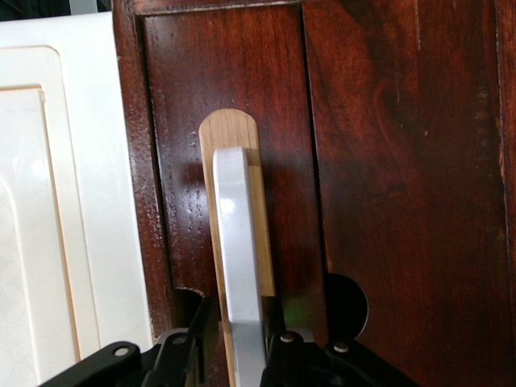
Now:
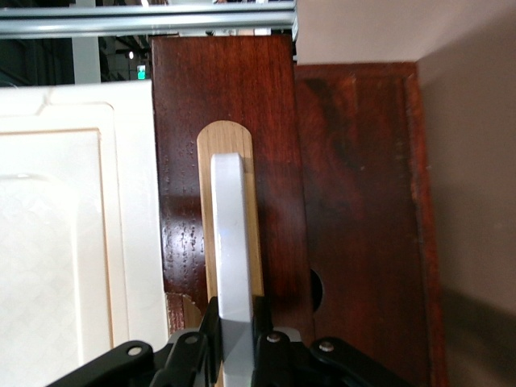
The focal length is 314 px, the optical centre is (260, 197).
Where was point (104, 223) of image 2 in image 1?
[59, 221]
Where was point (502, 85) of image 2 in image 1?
out of view
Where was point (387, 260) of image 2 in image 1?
[459, 264]
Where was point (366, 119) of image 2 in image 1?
[433, 59]
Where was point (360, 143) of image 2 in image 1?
[424, 96]
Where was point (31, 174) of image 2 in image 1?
out of view
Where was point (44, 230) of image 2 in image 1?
out of view
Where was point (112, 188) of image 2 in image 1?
[67, 171]
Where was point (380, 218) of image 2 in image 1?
[451, 206]
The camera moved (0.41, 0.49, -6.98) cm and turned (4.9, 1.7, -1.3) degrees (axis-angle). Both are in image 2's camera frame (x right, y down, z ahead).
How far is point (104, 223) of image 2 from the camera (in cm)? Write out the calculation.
Same point in image 1: (59, 221)
Lens distortion: small
Without the rotation = (59, 221) rotated by (-4.9, -1.7, 1.3) degrees = (43, 244)
Parallax in x = 43 − 104 = -61 px
Pixels from centre = 43 − 260 = -217 px
Depth = (focal length × move right − pixels from centre × move ahead) / parallax = (314 × 0.41 − (-217) × (-6.98)) / (-61) = (128.74 − 1514.66) / (-61) = -1385.92 / (-61) = 22.7 cm
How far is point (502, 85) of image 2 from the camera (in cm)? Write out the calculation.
Same point in image 1: out of view, so can't triangulate
Depth by eye ≈ 16.6 cm
